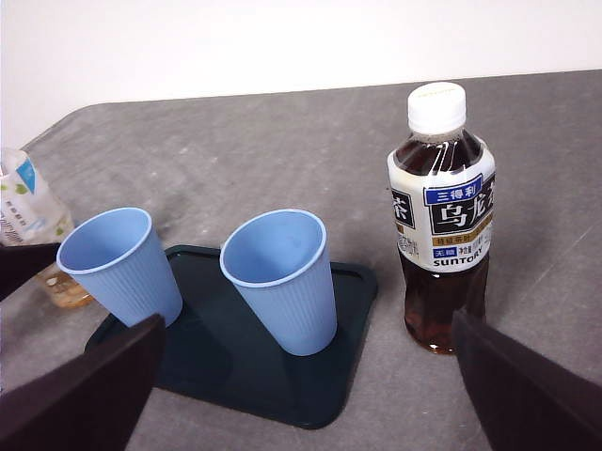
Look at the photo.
### gripper aperture needed for the cups at pixel (118, 264), in meters?
0.077m

### Need to know how long the cups at pixel (118, 264) is before moving on. Answer in meters.
0.122m

### How far does the cups at pixel (118, 264) lie from the point of view of this shot, in meters?
0.345m

